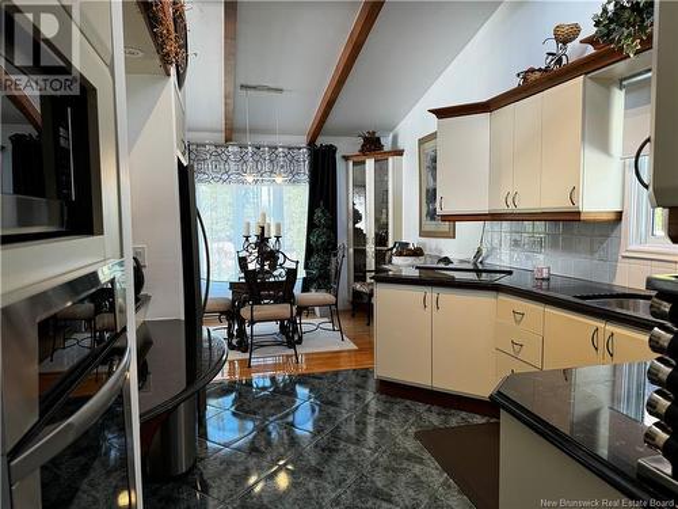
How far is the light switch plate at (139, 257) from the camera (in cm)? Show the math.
Endpoints: (141, 245), (142, 267)
Real span ≈ 10.9 cm
Apparent span = √((142 − 141)² + (267 − 245)²) = 22 px
Focal length ≈ 430 px
Distance from the camera = focal length × real span / apparent span = 430 × 10.9 / 22 = 213.0 cm
